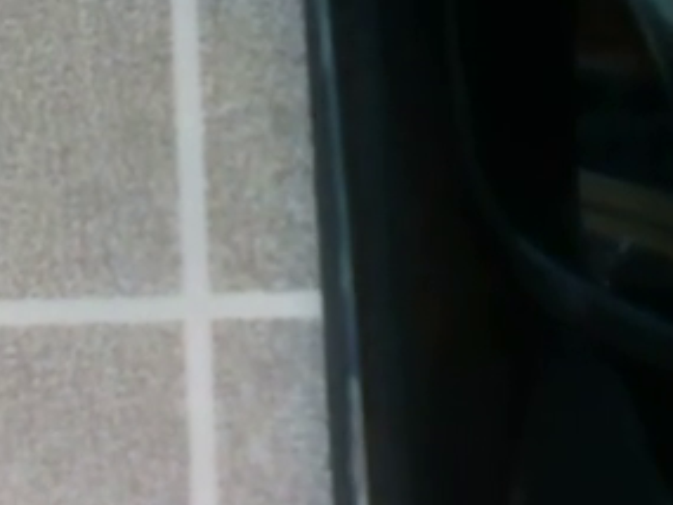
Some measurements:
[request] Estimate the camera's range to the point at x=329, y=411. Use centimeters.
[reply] 15.5 cm
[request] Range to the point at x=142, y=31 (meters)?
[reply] 0.145 m
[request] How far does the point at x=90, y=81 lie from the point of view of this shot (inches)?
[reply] 5.8 in
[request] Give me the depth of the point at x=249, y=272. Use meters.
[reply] 0.151 m
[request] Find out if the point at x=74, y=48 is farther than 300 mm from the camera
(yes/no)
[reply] no
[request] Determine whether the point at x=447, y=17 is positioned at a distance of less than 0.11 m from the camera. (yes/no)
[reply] no
